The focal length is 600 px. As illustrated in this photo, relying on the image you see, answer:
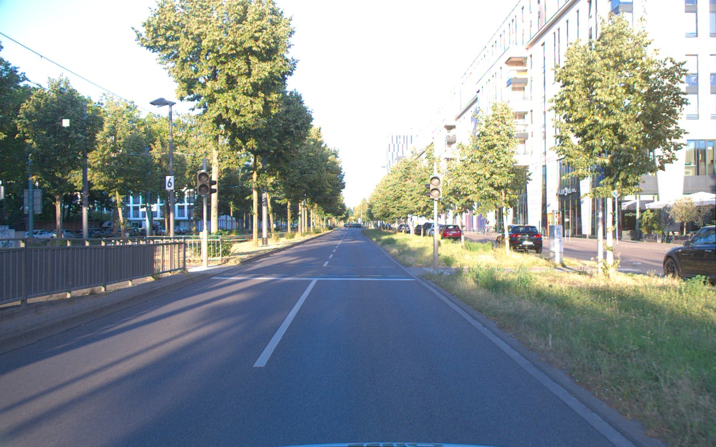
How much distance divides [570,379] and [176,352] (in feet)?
14.5

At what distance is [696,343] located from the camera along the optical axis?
22.1 ft

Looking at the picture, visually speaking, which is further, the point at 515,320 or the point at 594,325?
the point at 515,320

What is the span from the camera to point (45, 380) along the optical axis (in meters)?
5.91

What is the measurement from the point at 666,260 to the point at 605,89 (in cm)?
473

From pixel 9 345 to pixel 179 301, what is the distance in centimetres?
476

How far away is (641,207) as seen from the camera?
4531cm

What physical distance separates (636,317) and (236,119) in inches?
670

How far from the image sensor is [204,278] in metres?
16.4

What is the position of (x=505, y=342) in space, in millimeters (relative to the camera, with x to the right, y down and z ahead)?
(1839, 1513, 7816)

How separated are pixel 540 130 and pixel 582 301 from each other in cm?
5443

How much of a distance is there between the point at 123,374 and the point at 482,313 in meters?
5.89

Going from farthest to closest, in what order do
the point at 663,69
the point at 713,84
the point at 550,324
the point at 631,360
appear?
the point at 713,84 > the point at 663,69 > the point at 550,324 > the point at 631,360

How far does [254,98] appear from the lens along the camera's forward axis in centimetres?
2278

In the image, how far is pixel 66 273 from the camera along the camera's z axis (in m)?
10.1

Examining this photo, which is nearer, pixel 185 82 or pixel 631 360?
pixel 631 360

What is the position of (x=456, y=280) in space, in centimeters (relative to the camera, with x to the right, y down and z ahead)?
(240, 150, 1563)

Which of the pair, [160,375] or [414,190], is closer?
[160,375]

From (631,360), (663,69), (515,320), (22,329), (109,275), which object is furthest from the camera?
(663,69)

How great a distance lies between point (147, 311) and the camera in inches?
414

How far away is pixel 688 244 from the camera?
14.6 metres

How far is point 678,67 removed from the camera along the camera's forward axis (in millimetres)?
13534

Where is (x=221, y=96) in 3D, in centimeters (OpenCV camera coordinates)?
(-532, -441, 2252)
